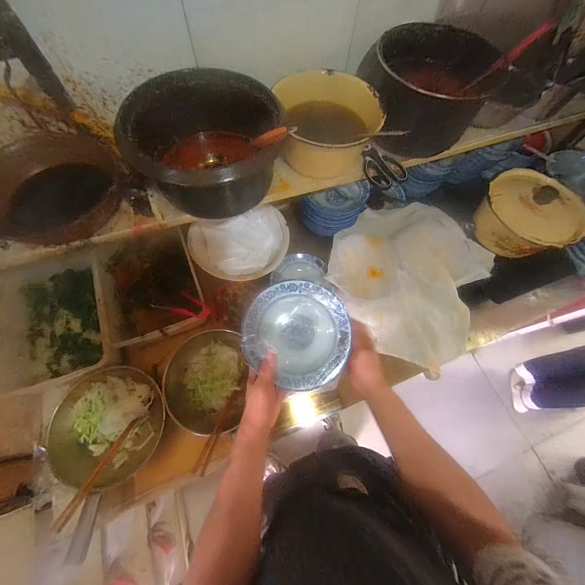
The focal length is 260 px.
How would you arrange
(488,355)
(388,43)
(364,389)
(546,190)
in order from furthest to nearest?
(488,355), (546,190), (388,43), (364,389)

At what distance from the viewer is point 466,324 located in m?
0.694

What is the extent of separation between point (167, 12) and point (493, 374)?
184.8 centimetres

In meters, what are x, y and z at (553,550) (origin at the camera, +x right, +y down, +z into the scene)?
(0.994, 0.982, 0.994)

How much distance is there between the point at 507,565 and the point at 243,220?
2.542ft

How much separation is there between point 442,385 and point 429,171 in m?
1.208

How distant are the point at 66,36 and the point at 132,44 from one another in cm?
8.4

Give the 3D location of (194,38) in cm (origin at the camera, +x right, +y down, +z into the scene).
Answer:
(-16.1, -41.5, 42.7)

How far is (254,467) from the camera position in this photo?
35.8cm

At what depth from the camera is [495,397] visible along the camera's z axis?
1.407 metres

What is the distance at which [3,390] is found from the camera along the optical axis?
518 mm

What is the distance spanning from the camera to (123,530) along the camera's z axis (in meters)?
0.801

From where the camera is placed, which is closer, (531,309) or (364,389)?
(364,389)

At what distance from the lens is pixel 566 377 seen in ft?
4.463

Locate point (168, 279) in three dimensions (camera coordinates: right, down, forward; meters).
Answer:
(-0.334, -0.036, 0.704)

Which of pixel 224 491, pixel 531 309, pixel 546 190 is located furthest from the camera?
pixel 531 309

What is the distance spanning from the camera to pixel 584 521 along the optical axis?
3.692 feet

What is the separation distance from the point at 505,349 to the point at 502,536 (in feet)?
4.551

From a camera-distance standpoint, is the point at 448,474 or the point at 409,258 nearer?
the point at 448,474

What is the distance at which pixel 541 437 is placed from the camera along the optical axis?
1.319m

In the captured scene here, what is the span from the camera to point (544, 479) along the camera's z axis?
124.7cm

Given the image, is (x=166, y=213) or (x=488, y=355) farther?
(x=488, y=355)

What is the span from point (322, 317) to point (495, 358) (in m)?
1.459
